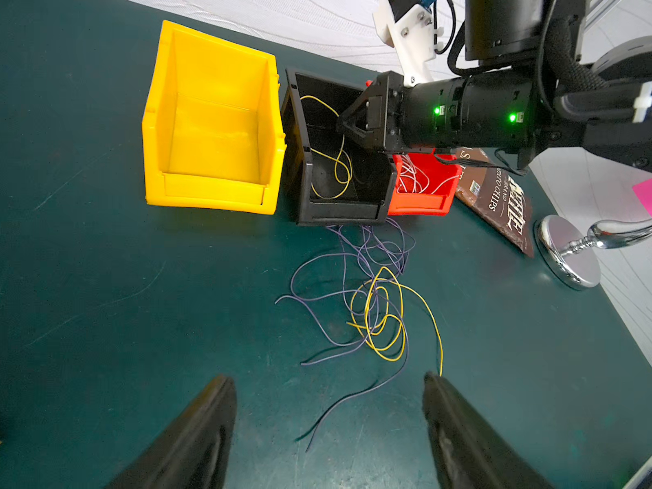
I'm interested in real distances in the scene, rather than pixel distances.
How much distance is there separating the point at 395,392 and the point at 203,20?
1.900ft

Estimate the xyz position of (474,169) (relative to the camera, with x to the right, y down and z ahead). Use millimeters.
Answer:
(273, -129, 496)

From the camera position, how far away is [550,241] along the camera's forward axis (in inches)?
20.23

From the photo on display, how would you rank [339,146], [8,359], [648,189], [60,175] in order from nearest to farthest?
[8,359] < [60,175] < [339,146] < [648,189]

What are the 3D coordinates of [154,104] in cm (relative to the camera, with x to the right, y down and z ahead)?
(-14.9, -11.4, 23.6)

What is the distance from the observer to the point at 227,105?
36.5cm

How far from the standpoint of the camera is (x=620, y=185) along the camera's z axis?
55.6cm

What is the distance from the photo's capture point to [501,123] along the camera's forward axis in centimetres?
18.5

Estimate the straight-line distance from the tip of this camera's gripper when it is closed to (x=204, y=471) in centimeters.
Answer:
4.2

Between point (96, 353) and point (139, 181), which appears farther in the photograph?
point (139, 181)

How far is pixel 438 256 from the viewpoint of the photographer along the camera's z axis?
40.7 centimetres

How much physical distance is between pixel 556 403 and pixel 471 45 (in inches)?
17.34

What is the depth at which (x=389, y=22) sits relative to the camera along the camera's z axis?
0.773 feet

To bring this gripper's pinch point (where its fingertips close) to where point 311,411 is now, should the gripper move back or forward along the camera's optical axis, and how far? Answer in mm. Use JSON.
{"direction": "forward", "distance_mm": 162}

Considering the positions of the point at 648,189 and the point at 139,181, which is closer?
the point at 139,181

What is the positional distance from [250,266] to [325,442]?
0.558 ft

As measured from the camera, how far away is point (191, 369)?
23.6cm

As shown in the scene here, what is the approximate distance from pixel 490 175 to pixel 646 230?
0.796ft

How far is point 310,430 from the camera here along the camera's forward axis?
0.252 metres

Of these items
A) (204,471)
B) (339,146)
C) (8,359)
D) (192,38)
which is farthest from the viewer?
(339,146)

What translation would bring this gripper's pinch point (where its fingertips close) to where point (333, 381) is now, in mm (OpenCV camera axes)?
(6, 79, 180)

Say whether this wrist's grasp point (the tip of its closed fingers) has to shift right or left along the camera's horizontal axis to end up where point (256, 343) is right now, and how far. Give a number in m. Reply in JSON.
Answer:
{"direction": "left", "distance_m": 0.068}

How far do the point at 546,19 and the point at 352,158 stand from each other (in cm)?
26.3

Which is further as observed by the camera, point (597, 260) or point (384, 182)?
point (597, 260)

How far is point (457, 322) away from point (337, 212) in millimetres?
218

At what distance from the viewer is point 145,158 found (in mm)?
235

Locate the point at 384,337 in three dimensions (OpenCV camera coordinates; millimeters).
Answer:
(68, 100, 318)
